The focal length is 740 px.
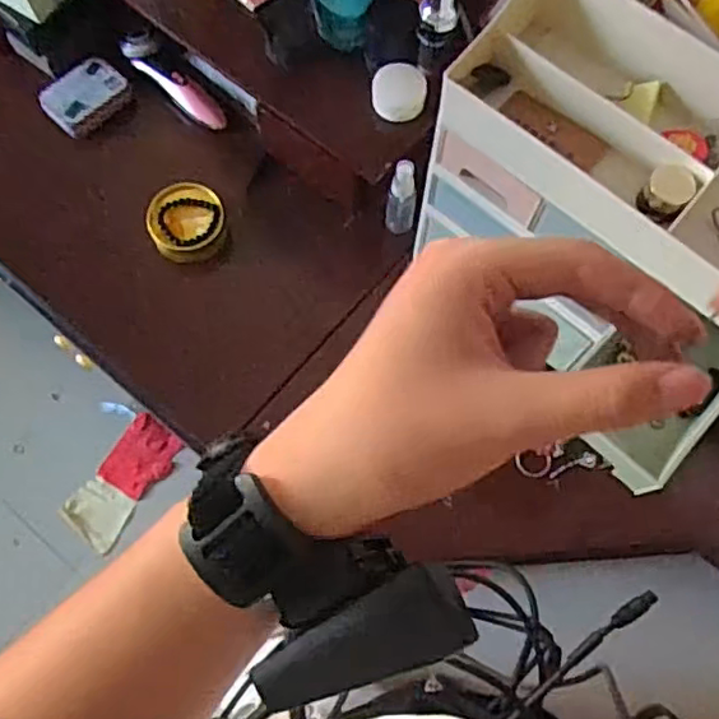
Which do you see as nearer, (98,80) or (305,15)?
(305,15)

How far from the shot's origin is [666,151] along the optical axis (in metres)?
0.53

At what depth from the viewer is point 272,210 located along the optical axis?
84.1 cm

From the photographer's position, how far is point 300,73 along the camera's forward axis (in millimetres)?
794

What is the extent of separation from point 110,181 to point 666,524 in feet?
2.32

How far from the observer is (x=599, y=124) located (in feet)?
1.82

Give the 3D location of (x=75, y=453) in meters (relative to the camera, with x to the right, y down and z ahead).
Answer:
(-0.602, 0.199, 1.562)

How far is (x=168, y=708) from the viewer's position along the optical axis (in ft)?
0.91

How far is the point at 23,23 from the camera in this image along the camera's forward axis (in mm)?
814

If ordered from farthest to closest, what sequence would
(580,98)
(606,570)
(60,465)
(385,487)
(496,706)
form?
(60,465) > (606,570) > (580,98) > (496,706) > (385,487)

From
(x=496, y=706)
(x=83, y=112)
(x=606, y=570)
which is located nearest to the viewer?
(x=496, y=706)

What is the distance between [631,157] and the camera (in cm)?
55.1

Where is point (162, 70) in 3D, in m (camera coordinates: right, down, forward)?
(-0.228, -0.335, 0.853)

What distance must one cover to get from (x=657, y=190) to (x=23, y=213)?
2.237 feet

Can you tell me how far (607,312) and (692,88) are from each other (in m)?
0.40

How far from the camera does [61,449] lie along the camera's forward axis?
1.54 metres

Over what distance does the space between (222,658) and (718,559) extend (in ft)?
1.91

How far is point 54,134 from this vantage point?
2.846ft

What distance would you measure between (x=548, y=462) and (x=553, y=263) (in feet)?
1.84

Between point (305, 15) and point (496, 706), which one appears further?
point (305, 15)

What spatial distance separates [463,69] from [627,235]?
177 mm

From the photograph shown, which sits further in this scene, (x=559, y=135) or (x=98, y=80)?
(x=98, y=80)

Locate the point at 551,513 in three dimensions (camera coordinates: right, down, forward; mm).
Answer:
(196, 157, 752)
